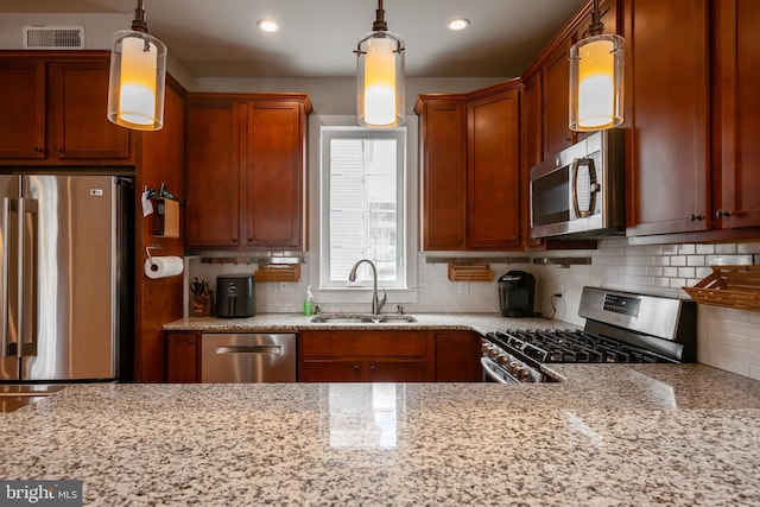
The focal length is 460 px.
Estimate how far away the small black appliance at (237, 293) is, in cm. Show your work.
Endpoints: (235, 273), (235, 318)
Real span ≈ 31.2 cm
Span in the image = 318 − 273 = 45 px
Distance = focal length × real span ÷ span in the image = 460 × 31.2 ÷ 45 = 318.9 cm
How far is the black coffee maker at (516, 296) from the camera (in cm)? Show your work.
Endpoints: (516, 270), (516, 317)
Real span ≈ 34.7 cm
Span in the image = 317 − 270 = 47 px
Distance = focal length × real span ÷ span in the image = 460 × 34.7 ÷ 47 = 339.6 cm
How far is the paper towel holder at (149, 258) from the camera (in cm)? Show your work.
Endpoints: (152, 245), (155, 271)
Real span ≈ 15.9 cm
Span in the image = √((155 − 152)² + (271 − 245)²) = 26 px
Distance = focal length × real span ÷ span in the image = 460 × 15.9 ÷ 26 = 281.3 cm
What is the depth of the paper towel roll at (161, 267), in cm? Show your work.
Endpoints: (144, 268), (183, 267)
Real span ≈ 23.5 cm
Span in the image = √((183 − 144)² + (268 − 267)²) = 39 px
Distance = focal length × real span ÷ span in the image = 460 × 23.5 ÷ 39 = 277.2 cm
